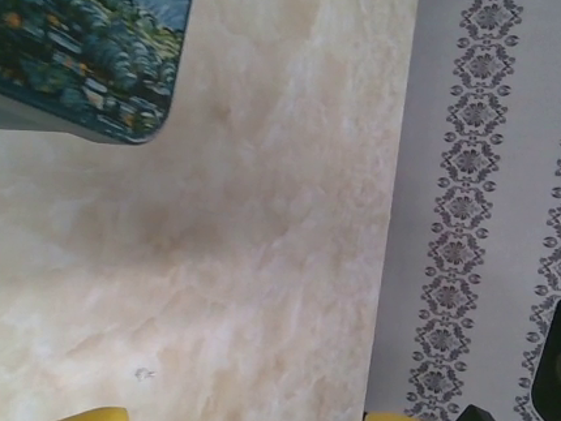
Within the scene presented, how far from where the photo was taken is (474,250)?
2.227 ft

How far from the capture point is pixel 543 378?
16.2 cm

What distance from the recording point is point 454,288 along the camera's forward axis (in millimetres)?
687

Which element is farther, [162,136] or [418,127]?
[418,127]

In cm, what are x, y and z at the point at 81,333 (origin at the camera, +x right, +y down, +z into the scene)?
(-9.0, 5.5, 22.2)

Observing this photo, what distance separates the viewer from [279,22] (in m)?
0.349

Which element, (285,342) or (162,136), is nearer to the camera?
(162,136)

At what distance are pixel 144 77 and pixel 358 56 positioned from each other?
378 mm

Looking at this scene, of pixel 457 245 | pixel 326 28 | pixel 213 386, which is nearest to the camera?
pixel 213 386

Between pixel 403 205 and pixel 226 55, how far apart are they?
0.470m

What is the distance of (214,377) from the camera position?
0.327 metres

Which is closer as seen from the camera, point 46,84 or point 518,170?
point 46,84

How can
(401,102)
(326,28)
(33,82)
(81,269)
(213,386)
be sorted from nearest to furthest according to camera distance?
1. (33,82)
2. (81,269)
3. (213,386)
4. (326,28)
5. (401,102)

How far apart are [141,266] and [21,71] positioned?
160 millimetres

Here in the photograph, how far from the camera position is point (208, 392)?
12.68 inches

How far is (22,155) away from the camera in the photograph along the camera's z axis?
0.618ft

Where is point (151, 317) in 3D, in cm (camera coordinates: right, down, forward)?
(-6.8, 5.6, 26.4)

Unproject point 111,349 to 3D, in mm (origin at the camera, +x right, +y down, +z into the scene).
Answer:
(-82, 68, 240)

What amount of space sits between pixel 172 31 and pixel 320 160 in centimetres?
29.9

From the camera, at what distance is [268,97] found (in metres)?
0.348

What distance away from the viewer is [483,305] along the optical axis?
67.2 cm

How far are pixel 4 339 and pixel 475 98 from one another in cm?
63.6

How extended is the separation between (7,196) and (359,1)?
379 millimetres
